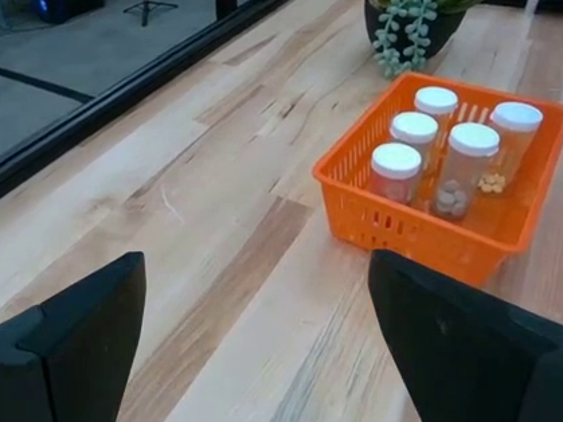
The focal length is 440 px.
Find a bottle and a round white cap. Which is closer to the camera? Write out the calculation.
Bottle: at (474, 139), depth ≈ 25.3 cm
Round white cap: at (436, 102), depth ≈ 28.9 cm
Depths: 25.3 < 28.9
Closer: bottle
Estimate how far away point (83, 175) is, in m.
0.368
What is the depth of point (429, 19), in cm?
41.2
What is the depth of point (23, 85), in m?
2.517
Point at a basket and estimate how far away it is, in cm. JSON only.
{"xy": [465, 249], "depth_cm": 21.7}
